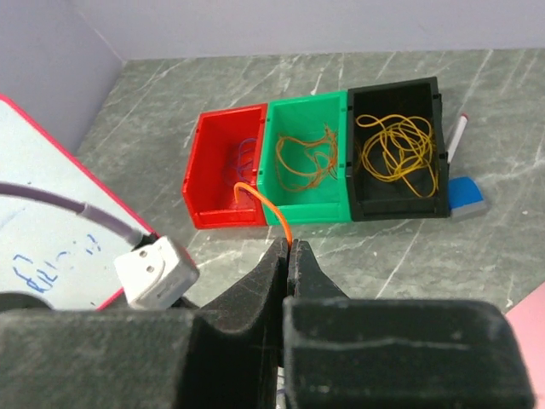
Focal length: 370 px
1. How wide is the blue eraser located at (467, 202), so I know how far to open the claw? Tell me briefly.
About 1.6 inches.
2. What is the Euclidean distance between the whiteboard located at (18, 246) and the blue eraser located at (467, 202)? Tell me briefly.
Roughly 23.6 inches in a straight line.
